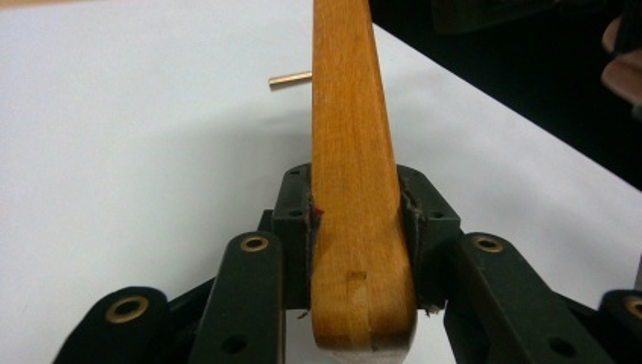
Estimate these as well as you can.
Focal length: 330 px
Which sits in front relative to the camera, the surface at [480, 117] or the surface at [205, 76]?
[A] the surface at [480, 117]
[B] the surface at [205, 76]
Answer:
[B] the surface at [205, 76]
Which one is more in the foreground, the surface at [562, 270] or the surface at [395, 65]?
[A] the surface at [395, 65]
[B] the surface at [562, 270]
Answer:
[B] the surface at [562, 270]
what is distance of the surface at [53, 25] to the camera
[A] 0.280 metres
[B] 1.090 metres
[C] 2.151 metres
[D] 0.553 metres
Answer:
[A] 0.280 metres
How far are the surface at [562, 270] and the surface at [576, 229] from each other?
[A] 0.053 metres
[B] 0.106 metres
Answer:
[A] 0.053 metres
